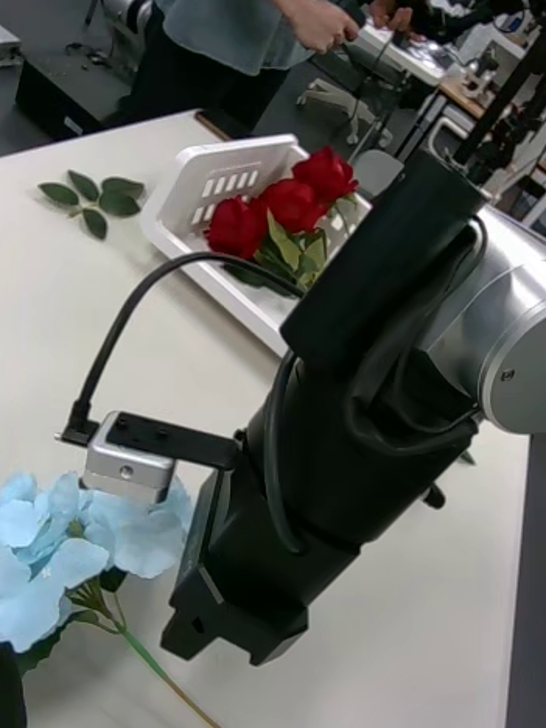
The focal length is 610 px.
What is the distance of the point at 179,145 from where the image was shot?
3.079 ft

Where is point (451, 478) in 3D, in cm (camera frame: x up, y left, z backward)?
(-12.9, -20.3, -68.5)

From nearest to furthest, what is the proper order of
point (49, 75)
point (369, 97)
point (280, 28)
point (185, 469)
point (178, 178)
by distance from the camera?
point (185, 469) → point (178, 178) → point (280, 28) → point (49, 75) → point (369, 97)

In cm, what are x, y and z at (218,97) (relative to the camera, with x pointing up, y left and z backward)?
(55.2, 11.2, -125.5)

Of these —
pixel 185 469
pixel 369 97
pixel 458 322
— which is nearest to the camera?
pixel 458 322

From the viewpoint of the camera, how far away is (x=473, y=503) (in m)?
0.676

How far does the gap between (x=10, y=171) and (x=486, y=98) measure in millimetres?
2658

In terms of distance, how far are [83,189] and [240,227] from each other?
19.2 centimetres

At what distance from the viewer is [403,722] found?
45.2cm

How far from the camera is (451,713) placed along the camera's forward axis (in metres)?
0.477

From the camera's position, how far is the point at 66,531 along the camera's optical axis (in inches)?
13.70

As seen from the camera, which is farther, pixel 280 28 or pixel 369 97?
pixel 369 97

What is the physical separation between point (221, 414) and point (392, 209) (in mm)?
385

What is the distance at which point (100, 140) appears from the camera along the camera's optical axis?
0.834 meters

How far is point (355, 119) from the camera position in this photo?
3.684 m

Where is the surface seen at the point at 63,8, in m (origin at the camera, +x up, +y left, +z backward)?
(1.810, 1.066, -3.092)

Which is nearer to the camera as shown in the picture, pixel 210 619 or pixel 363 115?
pixel 210 619

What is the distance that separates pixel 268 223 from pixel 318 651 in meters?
0.473

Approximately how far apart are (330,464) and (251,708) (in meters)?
0.245

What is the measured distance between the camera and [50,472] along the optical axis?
0.460 meters

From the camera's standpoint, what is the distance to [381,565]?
1.803ft

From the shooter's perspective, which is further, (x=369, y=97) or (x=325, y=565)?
(x=369, y=97)

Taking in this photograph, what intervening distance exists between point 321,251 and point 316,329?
0.531 meters
